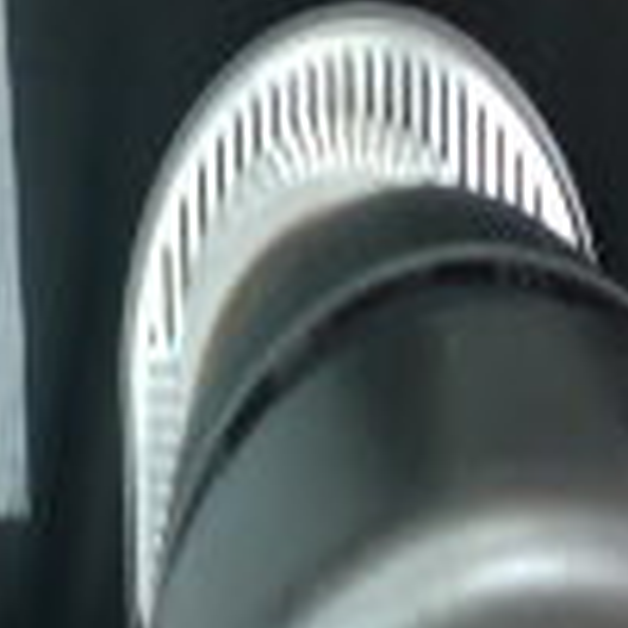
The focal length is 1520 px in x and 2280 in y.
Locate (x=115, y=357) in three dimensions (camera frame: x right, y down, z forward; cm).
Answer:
(-6.5, 0.9, 49.8)

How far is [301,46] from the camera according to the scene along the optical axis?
1.539 feet

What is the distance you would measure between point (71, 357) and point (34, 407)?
0.02m

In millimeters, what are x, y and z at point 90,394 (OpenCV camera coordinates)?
(-74, 18, 499)

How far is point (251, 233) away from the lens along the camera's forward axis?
1.460ft

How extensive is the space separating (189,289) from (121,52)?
0.06 metres

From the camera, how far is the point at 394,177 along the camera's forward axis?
1.491 ft

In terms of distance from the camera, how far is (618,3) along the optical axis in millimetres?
493

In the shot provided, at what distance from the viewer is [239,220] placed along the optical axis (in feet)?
1.50

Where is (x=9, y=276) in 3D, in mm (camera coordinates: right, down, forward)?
(-100, -8, 495)

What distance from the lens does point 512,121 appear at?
47.3 cm

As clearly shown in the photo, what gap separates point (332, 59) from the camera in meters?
0.47

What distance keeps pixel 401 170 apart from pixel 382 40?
30 mm

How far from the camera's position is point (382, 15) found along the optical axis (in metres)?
0.47

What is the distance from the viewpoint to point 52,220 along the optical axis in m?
0.49
